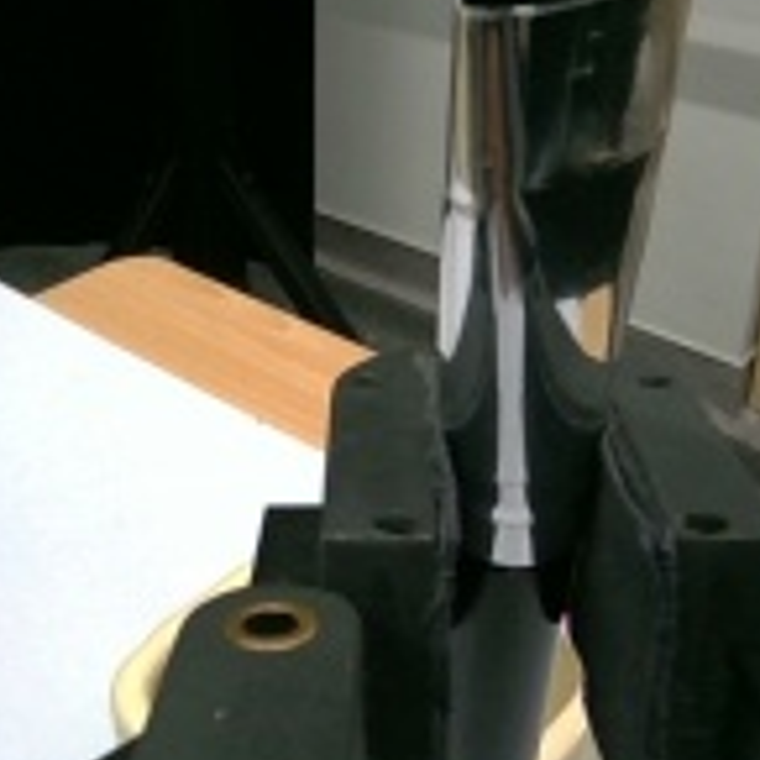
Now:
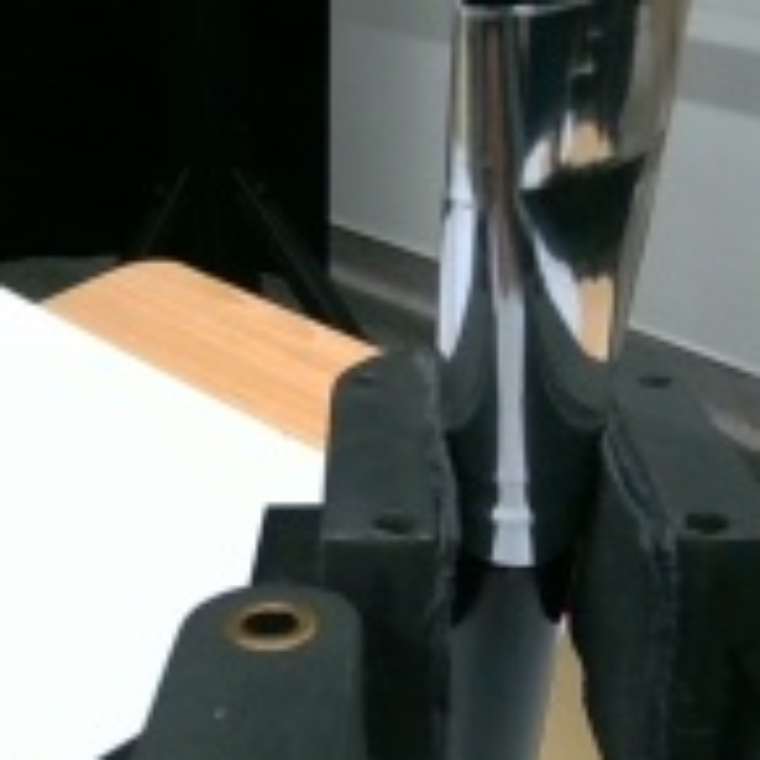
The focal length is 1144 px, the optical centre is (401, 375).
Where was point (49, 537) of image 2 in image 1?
[46, 510]
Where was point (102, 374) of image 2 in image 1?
[93, 363]
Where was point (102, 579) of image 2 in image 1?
[94, 547]
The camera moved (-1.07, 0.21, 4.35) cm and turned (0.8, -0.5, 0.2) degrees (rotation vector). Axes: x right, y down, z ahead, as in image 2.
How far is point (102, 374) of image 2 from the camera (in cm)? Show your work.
Same point in image 1: (93, 363)
Lens distortion: small
With the camera's turn undone = (93, 363) rotated by (-0.8, 0.5, -0.2) degrees = (104, 380)
Disparity in y = 380 - 374 = 6 px, too small to triangulate
Depth: about 47.5 cm
